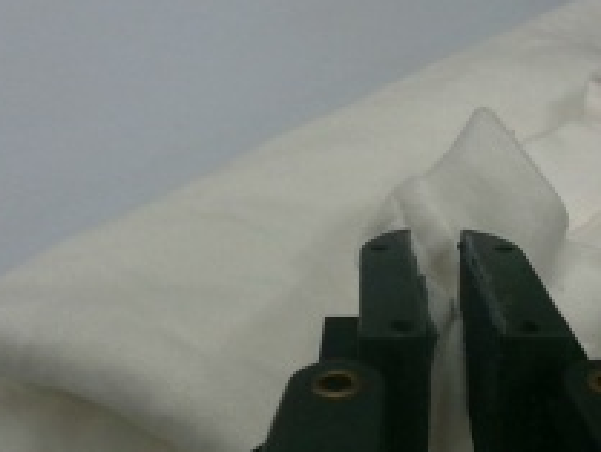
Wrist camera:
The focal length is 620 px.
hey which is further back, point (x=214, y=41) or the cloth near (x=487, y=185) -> point (x=214, y=41)
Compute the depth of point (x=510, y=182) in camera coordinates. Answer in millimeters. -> approx. 147mm
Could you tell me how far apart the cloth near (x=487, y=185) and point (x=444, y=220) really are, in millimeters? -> approx. 22mm
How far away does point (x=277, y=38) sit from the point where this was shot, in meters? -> approx. 0.259m
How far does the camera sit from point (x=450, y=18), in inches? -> approx. 10.8in
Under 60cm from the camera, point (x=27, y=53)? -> yes
